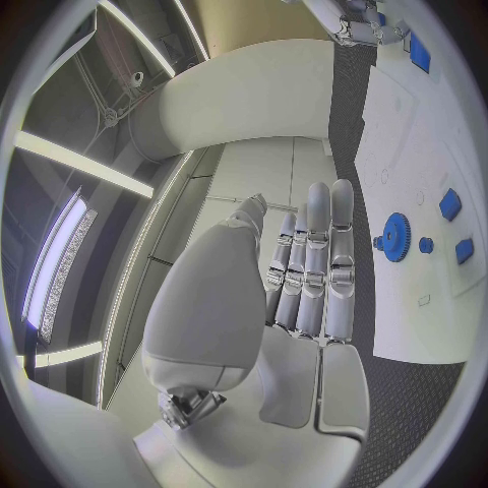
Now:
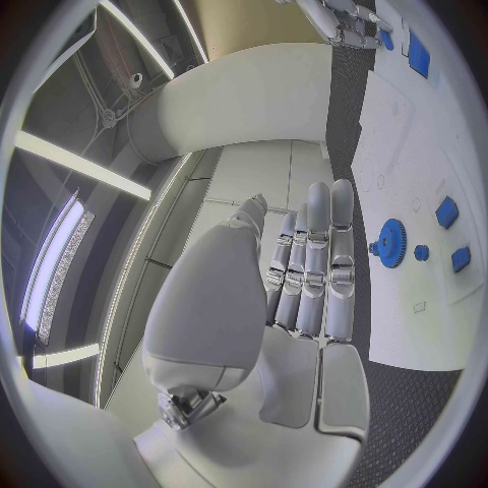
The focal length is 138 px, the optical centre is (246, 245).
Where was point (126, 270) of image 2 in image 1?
[129, 268]
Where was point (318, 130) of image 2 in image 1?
[320, 127]
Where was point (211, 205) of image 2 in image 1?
[214, 203]
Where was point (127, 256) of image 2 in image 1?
[130, 254]
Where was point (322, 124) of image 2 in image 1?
[325, 121]
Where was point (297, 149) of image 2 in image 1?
[299, 146]
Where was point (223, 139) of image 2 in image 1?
[225, 137]
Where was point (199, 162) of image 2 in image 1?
[201, 159]
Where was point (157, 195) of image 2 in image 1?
[159, 193]
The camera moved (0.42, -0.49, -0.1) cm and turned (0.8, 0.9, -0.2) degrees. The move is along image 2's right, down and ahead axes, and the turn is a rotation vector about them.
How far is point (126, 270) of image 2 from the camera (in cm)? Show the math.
Same point in image 1: (129, 268)
Lens distortion: too large to triangulate
Estimated depth ≈ 122.0 cm
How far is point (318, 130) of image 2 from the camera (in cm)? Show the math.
Same point in image 1: (320, 127)
Lens distortion: too large to triangulate
Estimated depth ≈ 102.9 cm
